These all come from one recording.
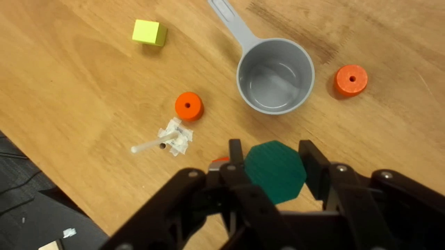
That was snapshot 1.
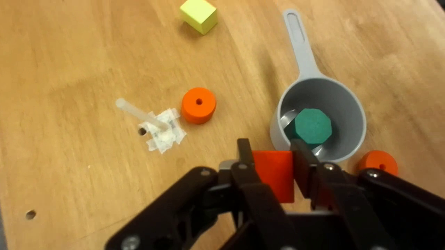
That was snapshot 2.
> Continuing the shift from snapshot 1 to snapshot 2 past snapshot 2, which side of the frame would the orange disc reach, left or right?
left
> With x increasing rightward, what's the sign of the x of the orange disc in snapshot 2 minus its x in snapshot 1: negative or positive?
negative
